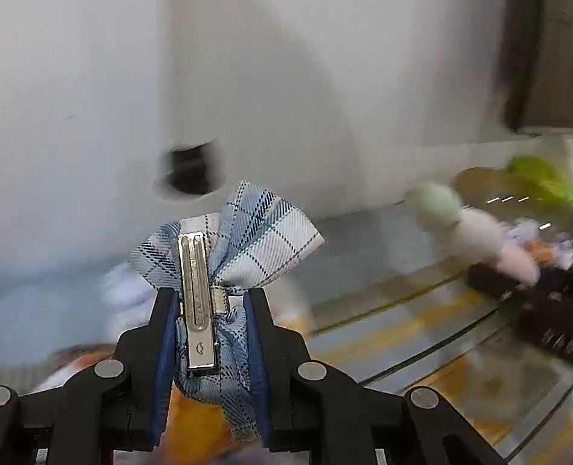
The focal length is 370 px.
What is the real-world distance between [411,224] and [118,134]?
13.51 inches

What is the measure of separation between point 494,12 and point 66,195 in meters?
0.529

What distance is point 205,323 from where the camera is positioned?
122 mm

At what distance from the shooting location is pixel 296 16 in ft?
0.949

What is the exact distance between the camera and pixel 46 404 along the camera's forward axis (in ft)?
0.212

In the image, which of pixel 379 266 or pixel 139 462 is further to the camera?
pixel 379 266

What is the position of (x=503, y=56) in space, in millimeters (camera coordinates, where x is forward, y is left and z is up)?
(404, -310, 227)

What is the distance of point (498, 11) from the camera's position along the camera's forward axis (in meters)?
0.357

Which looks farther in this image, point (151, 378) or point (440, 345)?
point (440, 345)

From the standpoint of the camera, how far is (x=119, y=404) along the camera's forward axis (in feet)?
0.229

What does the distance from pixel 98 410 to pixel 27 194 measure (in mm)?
266

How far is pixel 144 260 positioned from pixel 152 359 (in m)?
0.072

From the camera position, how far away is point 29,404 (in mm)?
63

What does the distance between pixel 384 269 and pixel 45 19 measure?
0.376 meters

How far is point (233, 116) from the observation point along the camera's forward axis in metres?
0.319

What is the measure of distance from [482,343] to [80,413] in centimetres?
34.4

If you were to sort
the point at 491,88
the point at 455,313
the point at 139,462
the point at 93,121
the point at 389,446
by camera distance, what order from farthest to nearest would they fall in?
the point at 491,88 → the point at 455,313 → the point at 93,121 → the point at 139,462 → the point at 389,446

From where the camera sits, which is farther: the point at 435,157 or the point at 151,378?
the point at 435,157

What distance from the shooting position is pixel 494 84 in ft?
1.404

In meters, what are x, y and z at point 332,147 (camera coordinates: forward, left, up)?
(0.393, -0.051, 0.091)

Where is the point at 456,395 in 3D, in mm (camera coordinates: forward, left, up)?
(264, -146, -133)

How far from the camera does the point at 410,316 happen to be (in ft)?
1.080

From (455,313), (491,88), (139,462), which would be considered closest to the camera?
(139,462)
